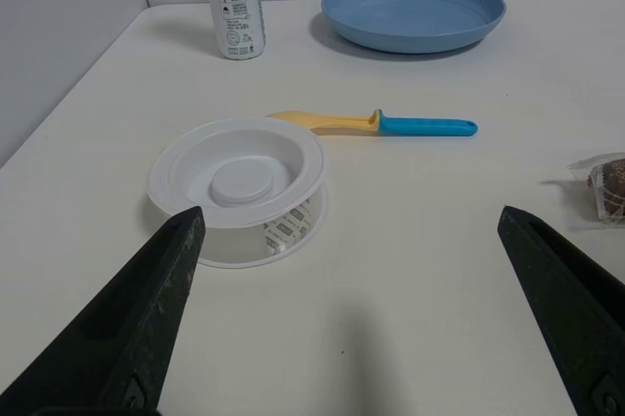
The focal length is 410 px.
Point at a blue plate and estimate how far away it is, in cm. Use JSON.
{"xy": [403, 24], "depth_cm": 45.3}
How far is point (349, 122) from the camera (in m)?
0.296
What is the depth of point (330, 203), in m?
0.254
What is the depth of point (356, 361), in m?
0.181
